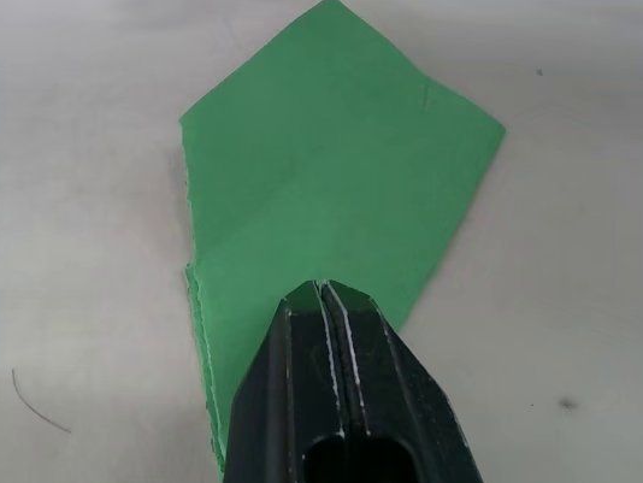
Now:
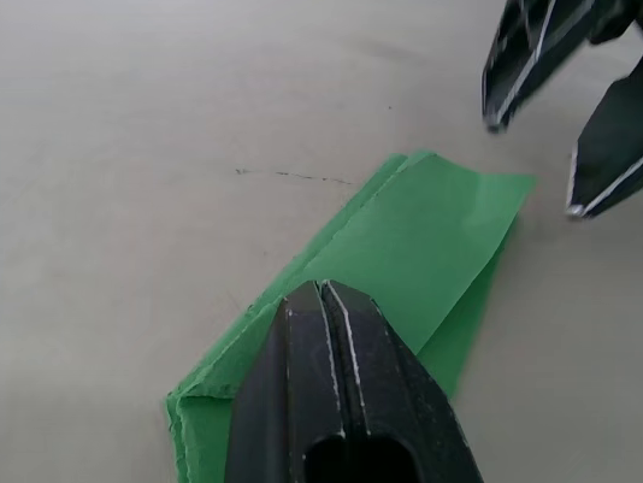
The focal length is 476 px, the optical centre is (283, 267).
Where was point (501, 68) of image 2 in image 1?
moved
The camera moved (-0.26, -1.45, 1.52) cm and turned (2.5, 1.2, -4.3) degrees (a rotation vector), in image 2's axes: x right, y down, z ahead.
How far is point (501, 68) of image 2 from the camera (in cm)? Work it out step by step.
Match in image 1: it moved, so can't triangulate
Depth by eye: about 12.7 cm
